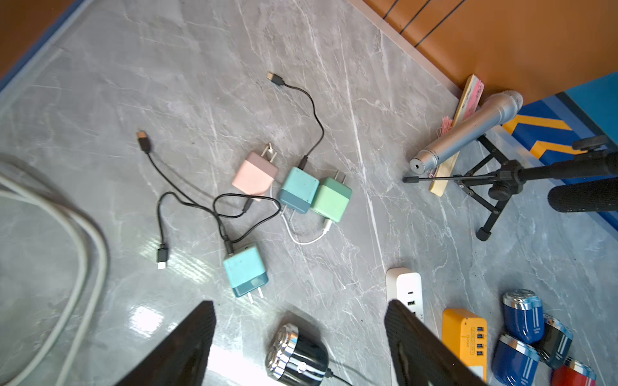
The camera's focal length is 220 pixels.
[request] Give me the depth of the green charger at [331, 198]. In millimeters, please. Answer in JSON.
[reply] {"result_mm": 280}
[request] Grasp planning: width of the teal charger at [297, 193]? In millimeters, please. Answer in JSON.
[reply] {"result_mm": 41}
